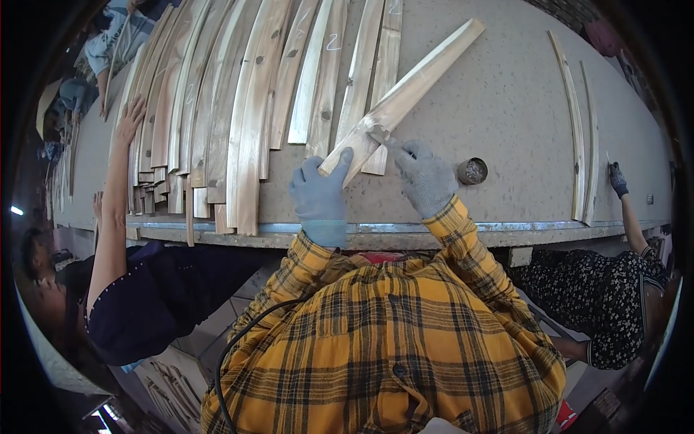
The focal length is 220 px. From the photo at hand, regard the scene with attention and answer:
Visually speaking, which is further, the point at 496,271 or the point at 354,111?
the point at 354,111

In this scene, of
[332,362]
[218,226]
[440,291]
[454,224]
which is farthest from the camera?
[218,226]

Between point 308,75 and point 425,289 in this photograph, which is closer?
point 425,289

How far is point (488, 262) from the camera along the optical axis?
11.91 inches

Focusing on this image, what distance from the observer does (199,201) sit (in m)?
0.454

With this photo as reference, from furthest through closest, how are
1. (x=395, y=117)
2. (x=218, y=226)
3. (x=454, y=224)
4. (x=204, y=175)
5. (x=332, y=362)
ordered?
(x=218, y=226) → (x=204, y=175) → (x=395, y=117) → (x=454, y=224) → (x=332, y=362)

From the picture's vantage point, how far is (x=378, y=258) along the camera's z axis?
42.3 centimetres

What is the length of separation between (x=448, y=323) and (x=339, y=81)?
1.712ft

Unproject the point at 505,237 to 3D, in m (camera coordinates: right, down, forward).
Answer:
(0.386, 0.047, 0.450)

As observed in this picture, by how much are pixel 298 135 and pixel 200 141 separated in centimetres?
24.7

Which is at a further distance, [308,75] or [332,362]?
[308,75]

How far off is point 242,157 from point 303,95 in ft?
0.651

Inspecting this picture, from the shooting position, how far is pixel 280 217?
1.653ft

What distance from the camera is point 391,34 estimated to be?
0.406 metres

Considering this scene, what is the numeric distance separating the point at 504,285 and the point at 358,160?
32.2 cm

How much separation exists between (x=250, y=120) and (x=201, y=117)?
0.142 m

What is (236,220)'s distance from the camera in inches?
18.24

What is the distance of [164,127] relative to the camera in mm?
384

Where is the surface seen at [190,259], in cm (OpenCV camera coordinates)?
(-49.6, 12.8, 55.4)

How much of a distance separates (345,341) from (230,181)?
430mm

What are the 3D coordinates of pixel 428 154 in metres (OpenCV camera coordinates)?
(0.109, -0.088, 0.284)

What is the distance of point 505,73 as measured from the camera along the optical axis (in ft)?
1.299

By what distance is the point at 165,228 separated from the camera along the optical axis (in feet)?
1.813
